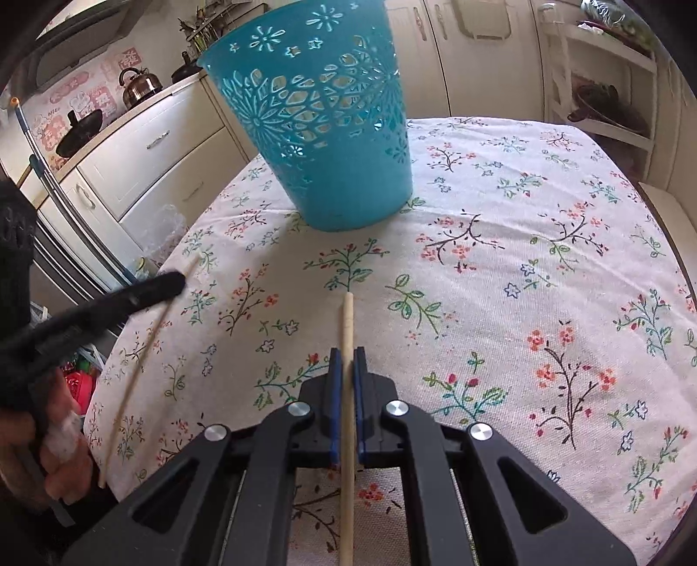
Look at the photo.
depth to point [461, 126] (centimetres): 26
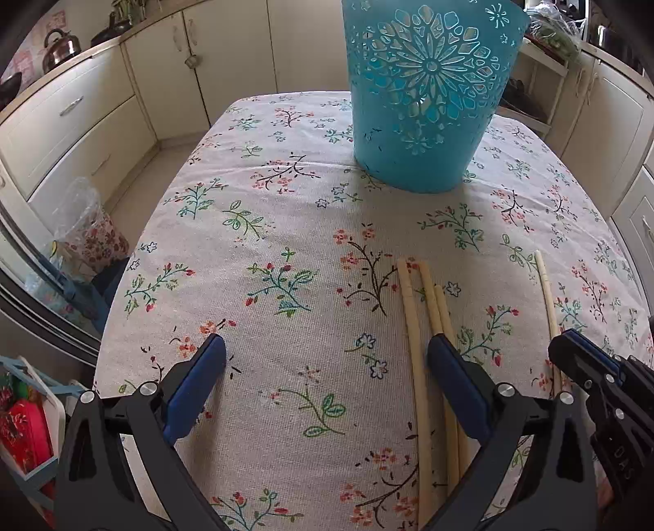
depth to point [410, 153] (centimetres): 15
